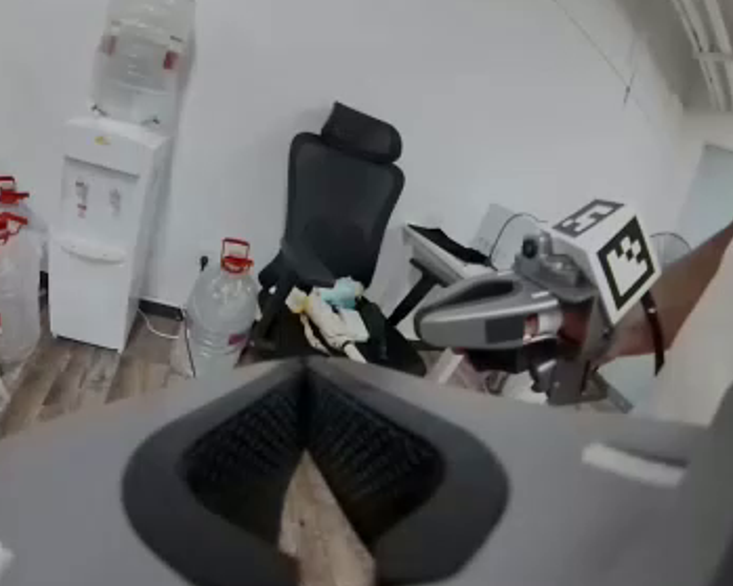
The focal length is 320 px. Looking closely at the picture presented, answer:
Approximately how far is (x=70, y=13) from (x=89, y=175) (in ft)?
2.138

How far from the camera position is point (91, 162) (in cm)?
63.3

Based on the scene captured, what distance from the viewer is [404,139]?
126.3 centimetres

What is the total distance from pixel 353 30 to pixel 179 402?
1.320 meters

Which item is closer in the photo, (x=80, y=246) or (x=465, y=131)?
(x=80, y=246)

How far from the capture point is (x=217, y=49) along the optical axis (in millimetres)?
796

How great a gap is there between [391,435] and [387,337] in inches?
42.44

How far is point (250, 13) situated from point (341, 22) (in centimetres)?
34.5

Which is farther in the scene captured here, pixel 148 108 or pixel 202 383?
pixel 148 108

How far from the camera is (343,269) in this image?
4.165 feet

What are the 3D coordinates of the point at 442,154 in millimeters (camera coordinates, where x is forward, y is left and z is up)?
(1369, -366, 613)

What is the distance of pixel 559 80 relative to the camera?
1.408 meters

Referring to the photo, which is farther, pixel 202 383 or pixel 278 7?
pixel 278 7

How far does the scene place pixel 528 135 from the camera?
4.899 feet

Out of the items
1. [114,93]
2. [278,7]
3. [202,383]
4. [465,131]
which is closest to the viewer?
[202,383]

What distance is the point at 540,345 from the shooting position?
0.864 ft

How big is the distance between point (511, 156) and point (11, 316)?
2205 millimetres

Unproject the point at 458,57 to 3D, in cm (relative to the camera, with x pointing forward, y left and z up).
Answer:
(114.3, -45.5, 98.1)

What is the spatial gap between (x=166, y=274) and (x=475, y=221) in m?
1.536

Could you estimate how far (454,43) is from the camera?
1.100 meters

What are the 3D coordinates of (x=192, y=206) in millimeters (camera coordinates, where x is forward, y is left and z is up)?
(1091, 685, 321)

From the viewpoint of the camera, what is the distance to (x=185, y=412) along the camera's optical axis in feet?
0.242

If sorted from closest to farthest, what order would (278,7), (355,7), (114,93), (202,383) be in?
(202,383), (114,93), (278,7), (355,7)
